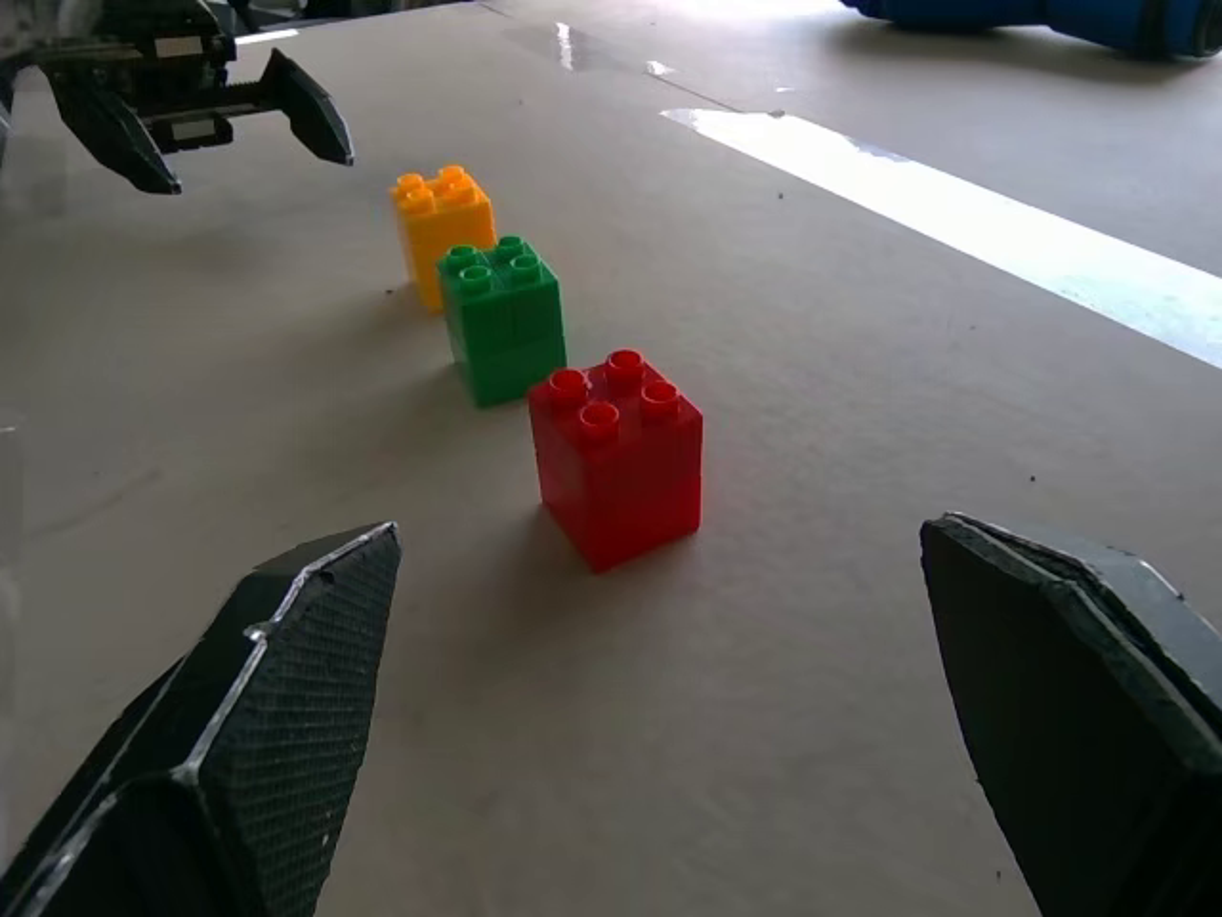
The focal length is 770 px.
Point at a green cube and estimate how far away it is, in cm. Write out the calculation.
Location: (499, 291)
Opposite edges: (492, 250), (520, 396)
Size in the image = sqrt((520 - 492)^2 + (396 - 250)^2) = 149 px
Physical size ≈ 4.5 cm
Depth = focal length * physical size / size in the image = 770 * 4.5 / 149 = 23.3 cm
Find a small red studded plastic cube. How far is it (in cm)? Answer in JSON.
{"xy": [617, 430], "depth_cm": 16.5}
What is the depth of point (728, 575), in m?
0.18
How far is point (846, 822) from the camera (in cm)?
13.5
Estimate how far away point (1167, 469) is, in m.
0.20
